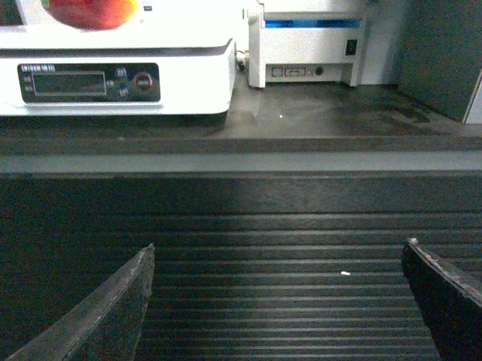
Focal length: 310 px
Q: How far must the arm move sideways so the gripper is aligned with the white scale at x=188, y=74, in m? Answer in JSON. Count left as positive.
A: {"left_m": 0.069}
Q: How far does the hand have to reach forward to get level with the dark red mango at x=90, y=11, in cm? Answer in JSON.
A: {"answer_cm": 30.9}
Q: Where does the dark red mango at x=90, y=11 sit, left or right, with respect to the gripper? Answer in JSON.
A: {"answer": "left"}
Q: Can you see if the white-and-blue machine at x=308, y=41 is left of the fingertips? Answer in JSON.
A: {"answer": false}
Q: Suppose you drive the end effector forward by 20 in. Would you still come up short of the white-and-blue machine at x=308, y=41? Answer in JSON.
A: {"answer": false}
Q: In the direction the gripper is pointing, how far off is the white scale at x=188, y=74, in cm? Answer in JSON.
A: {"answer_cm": 22.2}
